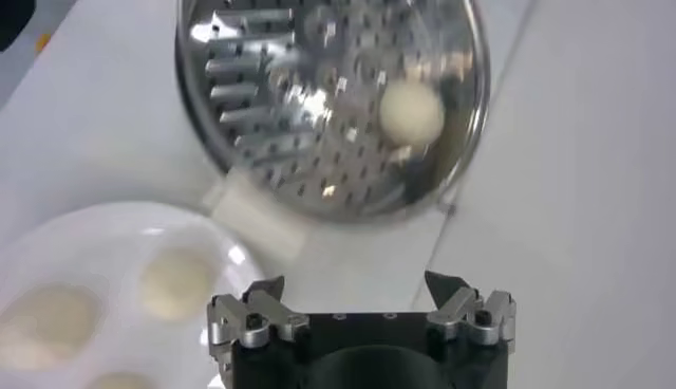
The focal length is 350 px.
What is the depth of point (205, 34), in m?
0.306
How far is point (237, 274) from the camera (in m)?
0.444
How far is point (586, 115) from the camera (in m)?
0.676
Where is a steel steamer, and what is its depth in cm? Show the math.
Location: (207, 96)
Edges: (188, 112), (487, 112)
Apparent size = 487 - 188 = 299 px
Physical size ~ 27.6 cm
Depth = focal length * physical size / apparent size = 350 * 27.6 / 299 = 32.3 cm
